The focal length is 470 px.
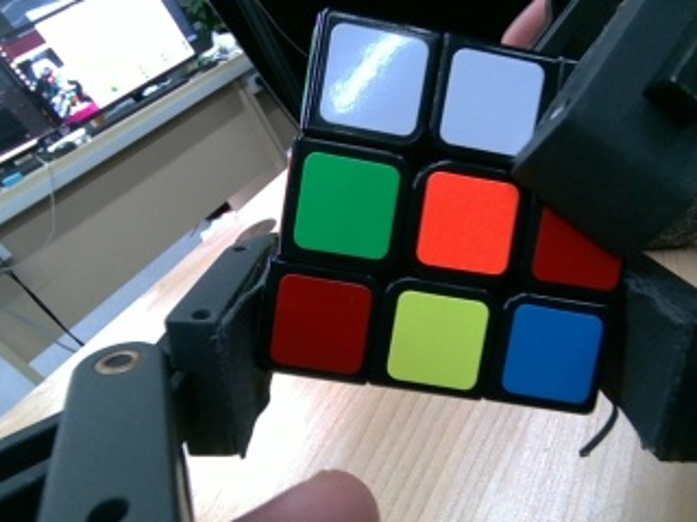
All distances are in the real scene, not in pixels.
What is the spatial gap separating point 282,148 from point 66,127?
78.3 cm

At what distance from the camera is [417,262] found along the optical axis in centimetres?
7.8

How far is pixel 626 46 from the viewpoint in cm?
6.2

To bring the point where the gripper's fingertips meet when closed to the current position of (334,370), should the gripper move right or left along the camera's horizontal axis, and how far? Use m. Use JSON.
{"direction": "left", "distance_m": 0.019}

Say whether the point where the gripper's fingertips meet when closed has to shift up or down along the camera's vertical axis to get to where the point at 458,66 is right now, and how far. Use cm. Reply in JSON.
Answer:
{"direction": "up", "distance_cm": 3.3}

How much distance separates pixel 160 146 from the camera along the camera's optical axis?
5.372 ft

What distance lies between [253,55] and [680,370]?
1.63 meters

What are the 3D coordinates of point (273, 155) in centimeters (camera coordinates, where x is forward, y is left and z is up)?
(198.2, 30.7, 43.7)

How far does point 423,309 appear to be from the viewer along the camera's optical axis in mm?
78

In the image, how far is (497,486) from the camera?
173 millimetres

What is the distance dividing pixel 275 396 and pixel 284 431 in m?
0.03

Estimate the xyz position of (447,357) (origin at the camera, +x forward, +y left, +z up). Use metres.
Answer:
(0.078, -0.017, -0.016)

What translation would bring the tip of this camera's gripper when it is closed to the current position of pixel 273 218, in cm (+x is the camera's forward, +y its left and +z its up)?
(39.4, 9.5, 4.7)

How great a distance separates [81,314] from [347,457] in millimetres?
1475

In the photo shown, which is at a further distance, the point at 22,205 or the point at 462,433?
the point at 22,205

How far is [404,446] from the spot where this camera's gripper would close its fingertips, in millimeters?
125

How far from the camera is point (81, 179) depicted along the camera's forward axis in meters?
1.46

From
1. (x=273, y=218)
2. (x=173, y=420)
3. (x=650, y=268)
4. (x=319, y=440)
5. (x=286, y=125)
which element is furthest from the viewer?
(x=286, y=125)

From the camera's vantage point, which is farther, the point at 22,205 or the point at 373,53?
the point at 22,205

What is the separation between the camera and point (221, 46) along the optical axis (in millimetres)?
2092

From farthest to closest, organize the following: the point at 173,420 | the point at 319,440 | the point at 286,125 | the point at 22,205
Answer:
the point at 286,125, the point at 22,205, the point at 319,440, the point at 173,420

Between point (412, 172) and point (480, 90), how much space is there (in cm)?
1.7

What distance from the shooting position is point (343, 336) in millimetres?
80

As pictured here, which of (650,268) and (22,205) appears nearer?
(650,268)

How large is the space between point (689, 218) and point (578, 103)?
191 mm

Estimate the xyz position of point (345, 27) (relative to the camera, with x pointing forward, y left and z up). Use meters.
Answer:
(0.077, 0.000, 0.038)

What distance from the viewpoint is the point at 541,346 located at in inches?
2.98
